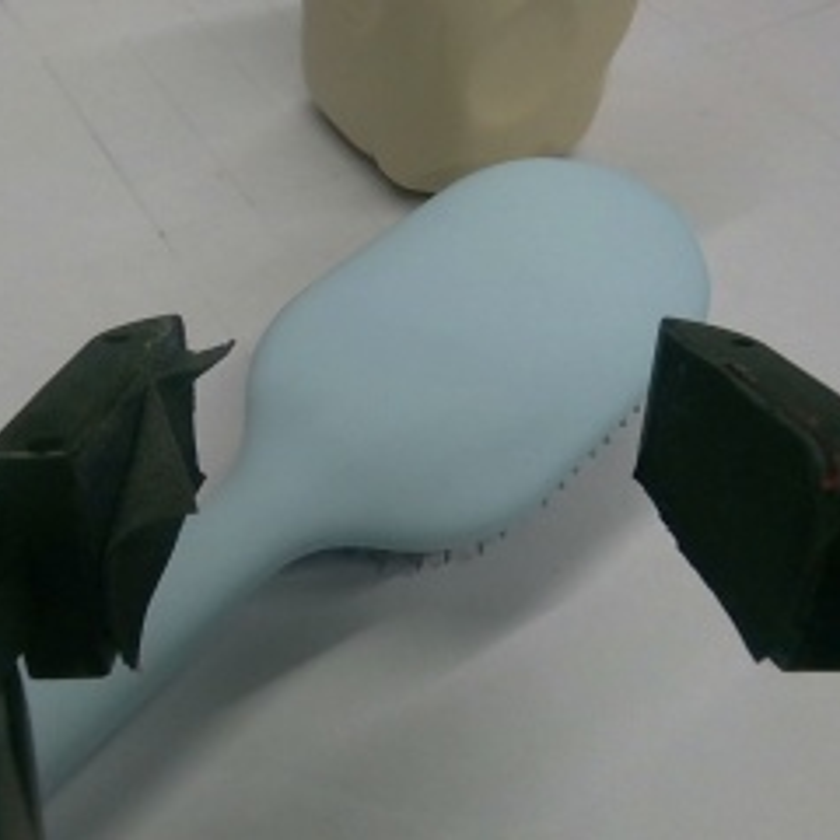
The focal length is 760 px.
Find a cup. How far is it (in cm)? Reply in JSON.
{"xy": [463, 82], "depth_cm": 20.2}
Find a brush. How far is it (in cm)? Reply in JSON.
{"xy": [463, 376], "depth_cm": 15.6}
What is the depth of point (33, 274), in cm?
21.3
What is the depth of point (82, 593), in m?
0.078
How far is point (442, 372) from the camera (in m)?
0.156
